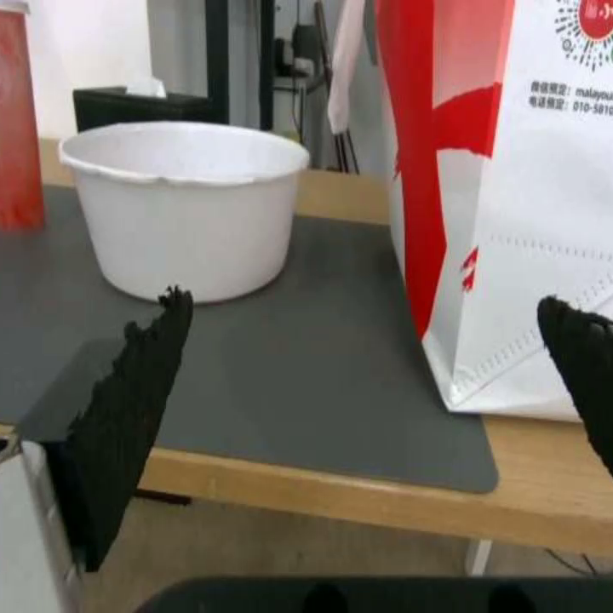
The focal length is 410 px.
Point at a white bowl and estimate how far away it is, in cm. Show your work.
Position in the image: (186, 209)
Edge pixels: (82, 206), (292, 218)
Size in the image = sqrt((292 - 82)**2 + (218 - 206)**2) = 210 px
Physical size ~ 18.2 cm
Distance from the camera = focal length * physical size / size in the image = 410 * 18.2 / 210 = 35.5 cm
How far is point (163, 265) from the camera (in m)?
0.35
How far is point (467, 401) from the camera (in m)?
0.29
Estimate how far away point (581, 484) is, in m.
0.27
